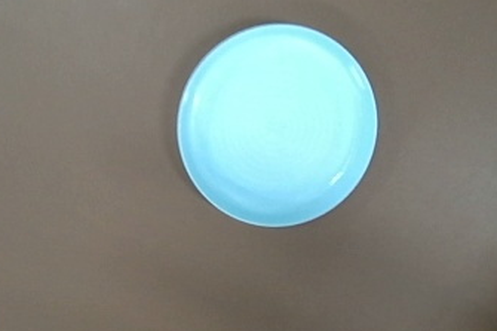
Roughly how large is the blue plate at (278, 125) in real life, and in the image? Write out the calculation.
True size ≈ 18.7 cm
Edges: (277, 24), (277, 226)
Apparent size = 226 − 24 = 202 px
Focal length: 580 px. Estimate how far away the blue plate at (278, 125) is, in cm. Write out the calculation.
Distance = focal length × true size / apparent size = 580 × 18.7 / 202 = 53.7 cm
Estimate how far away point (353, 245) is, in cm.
58.4
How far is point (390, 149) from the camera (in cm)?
56.3
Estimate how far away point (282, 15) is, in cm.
52.5
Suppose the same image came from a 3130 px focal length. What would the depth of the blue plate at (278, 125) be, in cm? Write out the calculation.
Distance = focal length × true size / apparent size = 3130 × 18.7 / 202 = 289.8 cm
